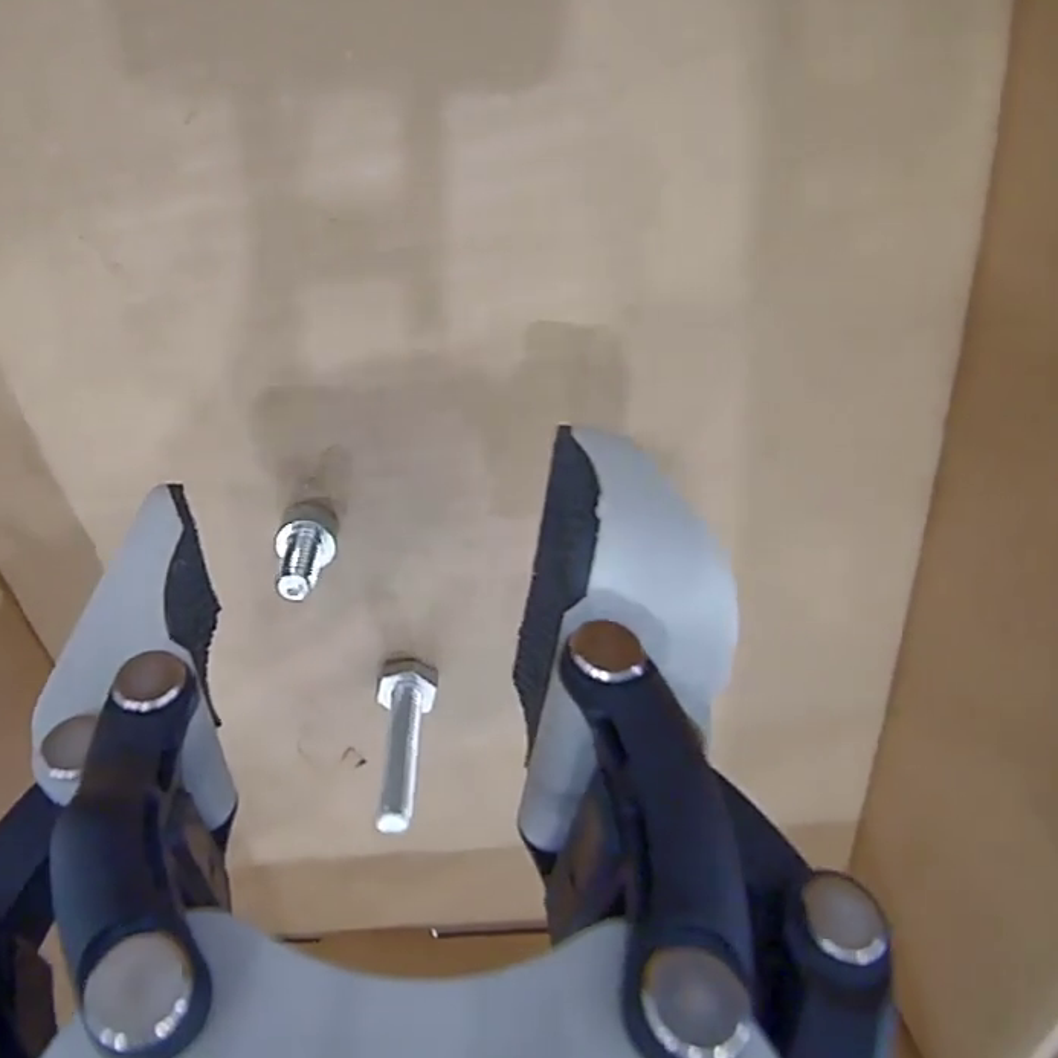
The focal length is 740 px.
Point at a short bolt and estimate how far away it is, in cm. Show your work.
Position in the image: (303, 556)
Edge pixels: (306, 498), (306, 599)
Size in the image = 599 - 498 = 101 px
Real size ≈ 2.1 cm
Depth = focal length × real size / size in the image = 740 × 2.1 / 101 = 15.4 cm
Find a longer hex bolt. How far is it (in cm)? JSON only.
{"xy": [402, 745], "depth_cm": 16.5}
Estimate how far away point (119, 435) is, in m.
0.149
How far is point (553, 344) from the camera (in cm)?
13.4
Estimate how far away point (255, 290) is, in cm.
13.2
